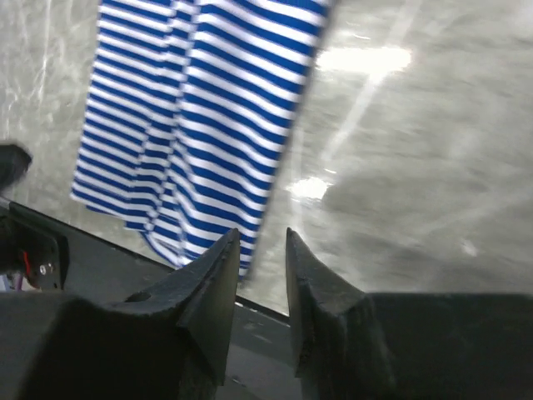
<question>how much further forward from fingertips to the striped fabric at (x=198, y=79)</question>
<answer>~96 millimeters</answer>
<question>In this wrist-cam shot, is the striped fabric at (x=198, y=79) on the left or the right side of the fingers?</question>
<answer>left</answer>
